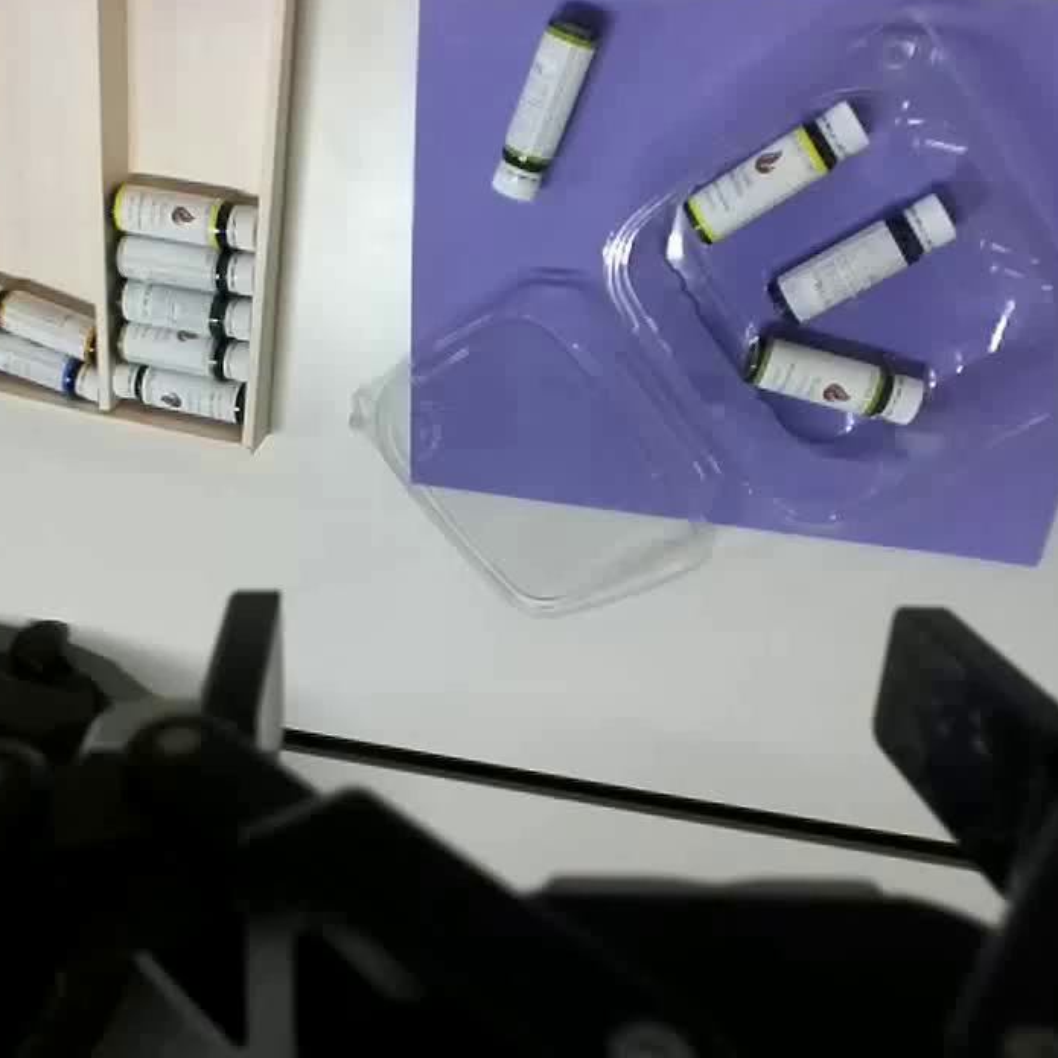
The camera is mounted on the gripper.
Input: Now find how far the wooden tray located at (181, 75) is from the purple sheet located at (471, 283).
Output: About 0.177 m.
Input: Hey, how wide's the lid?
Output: About 0.140 m.
